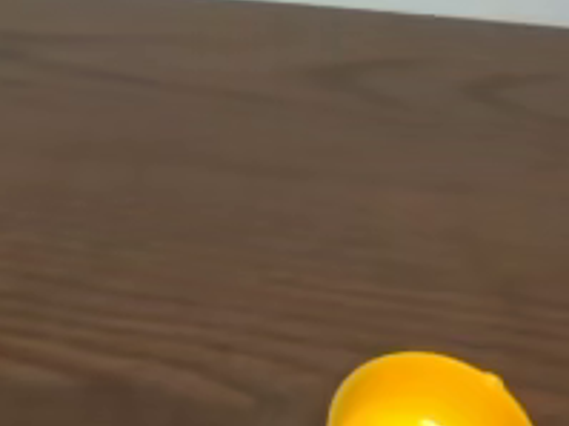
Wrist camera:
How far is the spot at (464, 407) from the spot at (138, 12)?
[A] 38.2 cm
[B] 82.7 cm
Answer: A
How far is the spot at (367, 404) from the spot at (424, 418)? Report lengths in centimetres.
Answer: 2.0 cm
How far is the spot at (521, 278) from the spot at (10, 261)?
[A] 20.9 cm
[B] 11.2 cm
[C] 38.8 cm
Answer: A
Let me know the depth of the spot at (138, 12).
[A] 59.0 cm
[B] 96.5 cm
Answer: A
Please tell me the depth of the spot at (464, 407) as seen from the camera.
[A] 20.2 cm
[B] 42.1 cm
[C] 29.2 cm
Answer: C
